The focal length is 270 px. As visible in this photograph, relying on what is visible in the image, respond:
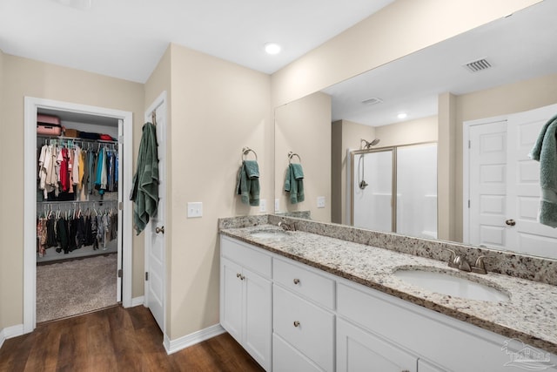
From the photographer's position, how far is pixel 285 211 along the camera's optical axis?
2.47 metres

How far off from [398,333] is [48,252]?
541 cm

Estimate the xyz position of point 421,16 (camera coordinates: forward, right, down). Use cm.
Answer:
(146, 78, -93)

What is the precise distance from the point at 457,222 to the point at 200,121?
187 cm

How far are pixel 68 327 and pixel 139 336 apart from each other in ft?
2.31

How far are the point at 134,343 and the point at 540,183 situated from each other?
2750 mm

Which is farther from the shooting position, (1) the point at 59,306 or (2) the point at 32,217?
(1) the point at 59,306

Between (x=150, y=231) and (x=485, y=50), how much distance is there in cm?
287

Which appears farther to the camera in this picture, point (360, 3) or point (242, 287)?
point (242, 287)

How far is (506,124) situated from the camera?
3.94ft

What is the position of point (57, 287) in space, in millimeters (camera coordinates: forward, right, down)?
(3238, -2677, 1225)

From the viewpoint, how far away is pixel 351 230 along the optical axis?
1.87 m

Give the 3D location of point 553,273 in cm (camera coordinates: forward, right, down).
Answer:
(106, 109, 35)

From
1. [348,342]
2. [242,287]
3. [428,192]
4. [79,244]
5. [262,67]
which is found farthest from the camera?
[79,244]

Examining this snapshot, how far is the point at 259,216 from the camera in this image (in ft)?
8.21

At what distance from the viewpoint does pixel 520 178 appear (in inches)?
45.3

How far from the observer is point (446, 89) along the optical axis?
4.69 ft

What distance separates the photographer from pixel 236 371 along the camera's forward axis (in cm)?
182

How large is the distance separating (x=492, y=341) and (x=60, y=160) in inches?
196

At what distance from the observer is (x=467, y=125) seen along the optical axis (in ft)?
4.38

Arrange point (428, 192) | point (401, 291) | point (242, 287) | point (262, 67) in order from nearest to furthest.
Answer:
point (401, 291)
point (428, 192)
point (242, 287)
point (262, 67)

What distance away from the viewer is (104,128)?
15.9 feet
